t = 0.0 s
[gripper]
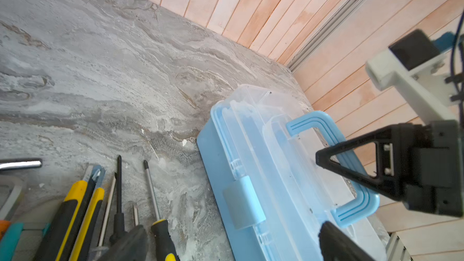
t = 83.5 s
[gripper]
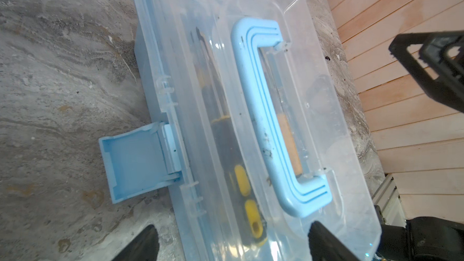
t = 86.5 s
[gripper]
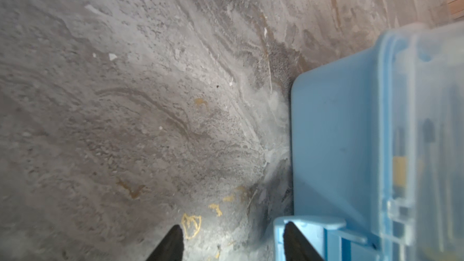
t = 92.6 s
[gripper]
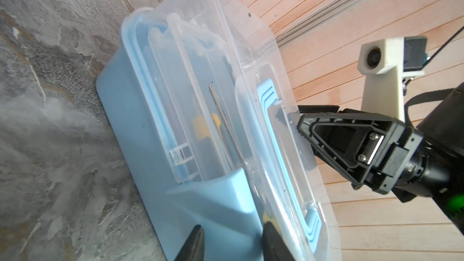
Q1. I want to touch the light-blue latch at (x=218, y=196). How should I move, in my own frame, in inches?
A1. left: 0.3 in, then up: 0.7 in, then forward: 0.3 in

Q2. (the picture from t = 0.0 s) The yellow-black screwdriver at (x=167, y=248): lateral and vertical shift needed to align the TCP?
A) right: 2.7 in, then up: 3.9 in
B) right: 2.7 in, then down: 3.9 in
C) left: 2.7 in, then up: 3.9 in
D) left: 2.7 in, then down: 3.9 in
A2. D)

